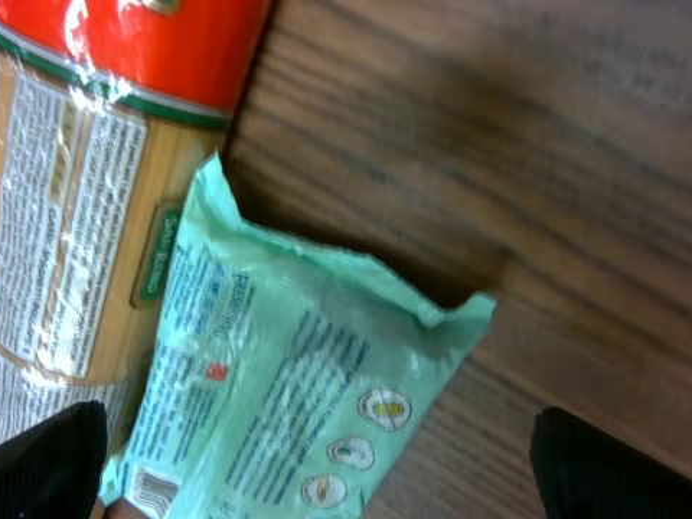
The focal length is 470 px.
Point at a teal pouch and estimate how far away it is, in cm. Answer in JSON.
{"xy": [307, 358], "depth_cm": 11.0}
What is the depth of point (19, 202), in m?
0.113
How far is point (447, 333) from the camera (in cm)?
10.7
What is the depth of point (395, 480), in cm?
14.0
